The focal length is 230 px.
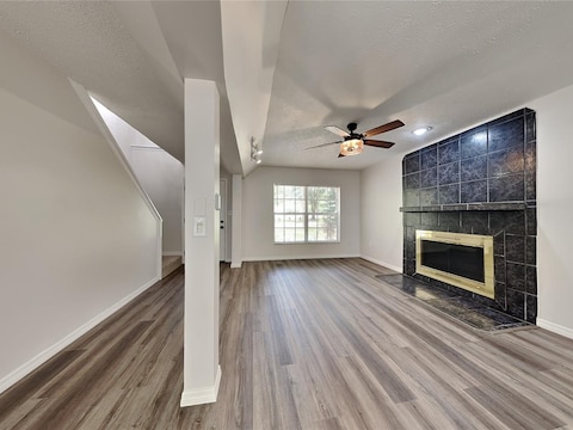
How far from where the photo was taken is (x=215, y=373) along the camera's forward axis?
1.53 m

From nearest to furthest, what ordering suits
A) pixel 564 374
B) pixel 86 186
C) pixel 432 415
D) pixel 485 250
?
pixel 432 415, pixel 564 374, pixel 86 186, pixel 485 250

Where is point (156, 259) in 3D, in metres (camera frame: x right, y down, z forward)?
(-2.17, 0.74, 3.87)

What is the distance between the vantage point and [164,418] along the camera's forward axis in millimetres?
1329

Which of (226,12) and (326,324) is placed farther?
(326,324)

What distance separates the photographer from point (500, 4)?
4.41ft

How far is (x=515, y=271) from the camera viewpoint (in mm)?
2701

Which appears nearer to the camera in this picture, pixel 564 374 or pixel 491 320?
pixel 564 374

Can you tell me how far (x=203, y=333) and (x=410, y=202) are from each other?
4139 mm

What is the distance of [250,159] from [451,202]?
10.6 feet

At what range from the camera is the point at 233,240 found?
5288 mm

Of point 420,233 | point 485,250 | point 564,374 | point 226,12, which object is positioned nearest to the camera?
point 226,12

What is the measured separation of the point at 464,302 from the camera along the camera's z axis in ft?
10.1

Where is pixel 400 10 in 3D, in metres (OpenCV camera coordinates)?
(0.65, -1.17, 1.35)

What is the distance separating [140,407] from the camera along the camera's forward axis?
1396 millimetres

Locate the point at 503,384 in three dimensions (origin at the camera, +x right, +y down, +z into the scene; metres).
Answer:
(1.47, 1.15, 1.63)

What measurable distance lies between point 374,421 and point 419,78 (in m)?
2.53

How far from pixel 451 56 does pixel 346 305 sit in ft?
8.69

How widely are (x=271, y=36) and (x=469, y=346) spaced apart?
2900 millimetres

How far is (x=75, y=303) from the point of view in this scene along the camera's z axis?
2.11 meters

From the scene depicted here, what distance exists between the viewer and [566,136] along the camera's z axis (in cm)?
228

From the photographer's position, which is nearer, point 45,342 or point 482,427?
point 482,427

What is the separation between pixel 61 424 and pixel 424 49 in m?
3.25
